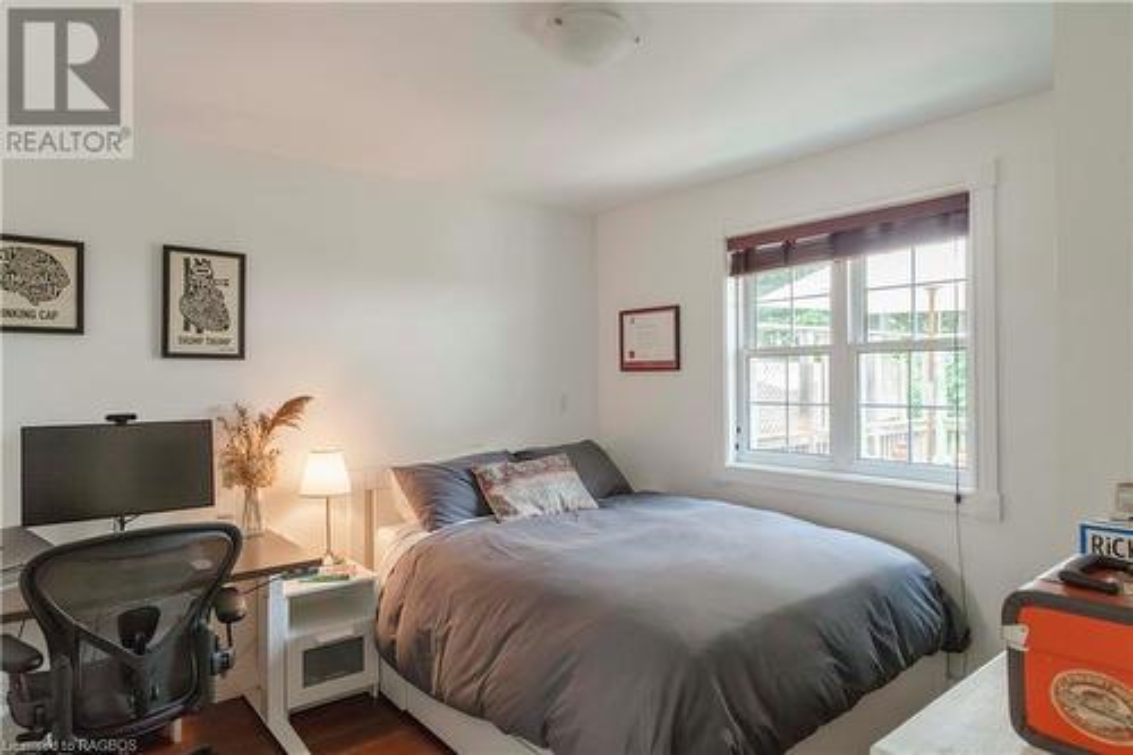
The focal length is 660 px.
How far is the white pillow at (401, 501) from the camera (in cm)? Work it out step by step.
Endpoints: (389, 469), (418, 527)
Real span ≈ 30.5 cm
Span in the image = √((418 - 389)² + (527 - 469)²) = 65 px
Distance from the camera = focal length × real span / span in the image = 660 × 30.5 / 65 = 309.7 cm
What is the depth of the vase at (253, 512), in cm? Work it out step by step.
Endpoints: (253, 487), (253, 536)
Real span ≈ 20.5 cm
Span in the image = 536 - 487 = 49 px
Distance from the camera = focal length × real span / span in the image = 660 × 20.5 / 49 = 276.1 cm
